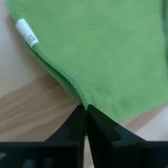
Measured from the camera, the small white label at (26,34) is 0.122 m away.
